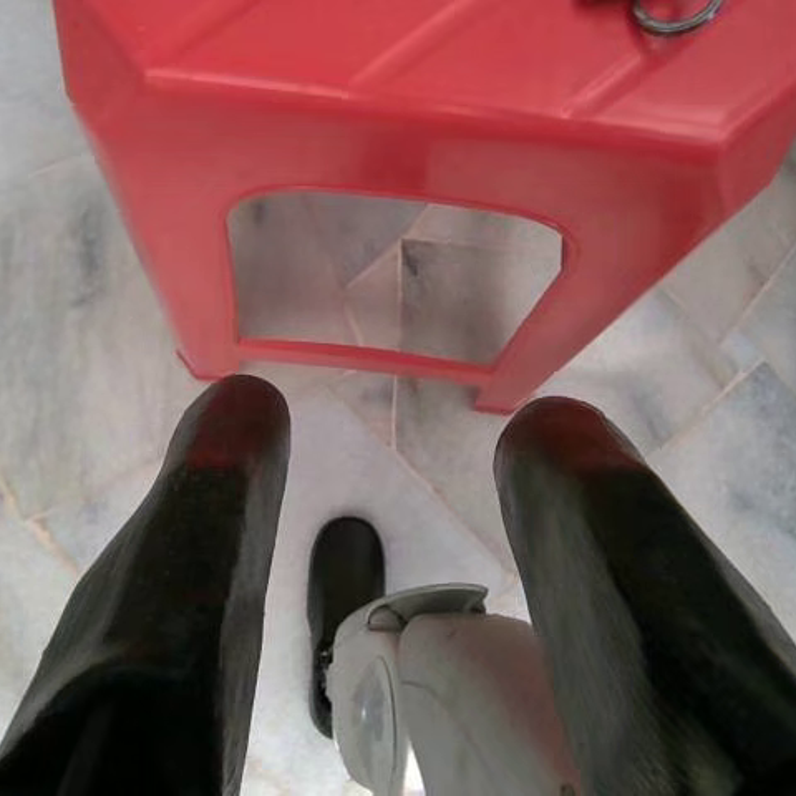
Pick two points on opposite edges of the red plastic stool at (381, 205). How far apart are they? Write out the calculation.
Physical size ≈ 24.2 cm
Opposite edges: (121, 205), (740, 205)
Apparent size = 740 - 121 = 619 px
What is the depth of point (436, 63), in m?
0.23
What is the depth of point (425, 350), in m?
0.67
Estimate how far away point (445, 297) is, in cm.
67.4
